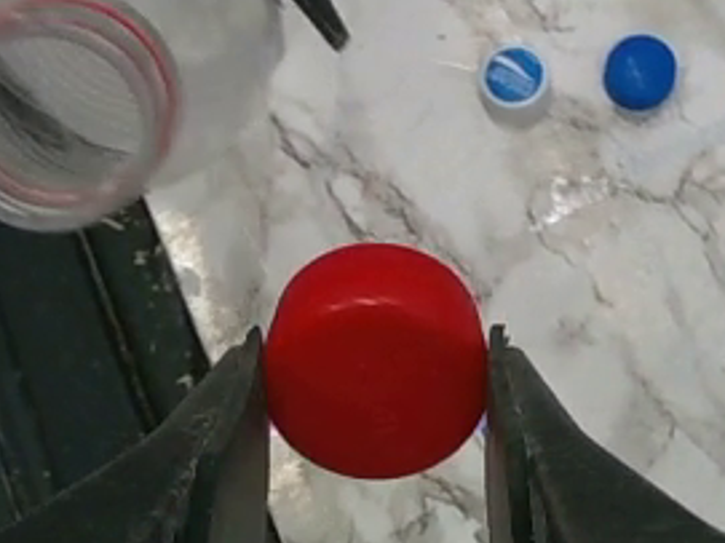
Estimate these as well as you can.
To place a cup beside the red cap at (378, 354) on the side away from the bottle at (105, 20), should it go right or left of the red cap at (378, 354) in the image? -> right
Which side edge, right or left, could the bottle at (105, 20) reach with the shorter sideways trip? -> left
